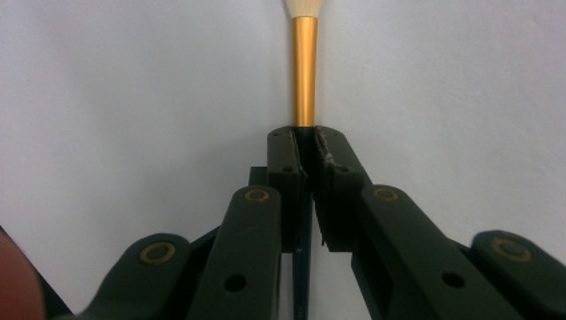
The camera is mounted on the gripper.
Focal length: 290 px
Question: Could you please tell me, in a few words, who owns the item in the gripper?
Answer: The photo can't show that.

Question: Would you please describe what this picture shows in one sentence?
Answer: A black gripper is holding a brush with a dark handle, a gold-coloured ferrule and pale bristles over a plain, light surface.

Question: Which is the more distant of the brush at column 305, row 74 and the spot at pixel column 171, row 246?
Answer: It's the brush at column 305, row 74.

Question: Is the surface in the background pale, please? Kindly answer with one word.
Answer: Yes

